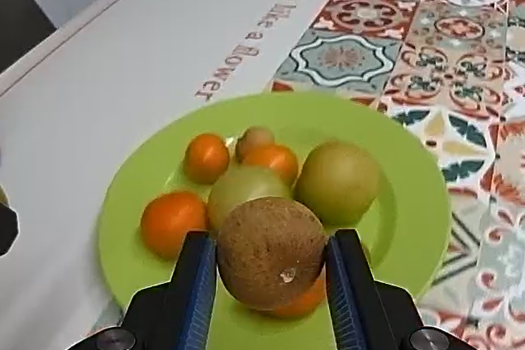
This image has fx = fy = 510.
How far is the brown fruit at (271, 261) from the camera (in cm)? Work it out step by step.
True span ≈ 2.8 cm
Opposite edges: (271, 197), (271, 309)
Span in pixels = 309 − 197 = 112 px
Distance from the camera = focal length × true span ÷ span in pixels = 510 × 2.8 ÷ 112 = 12.8 cm
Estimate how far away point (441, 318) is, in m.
0.254
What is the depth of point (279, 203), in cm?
12.4
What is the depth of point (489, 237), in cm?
29.3
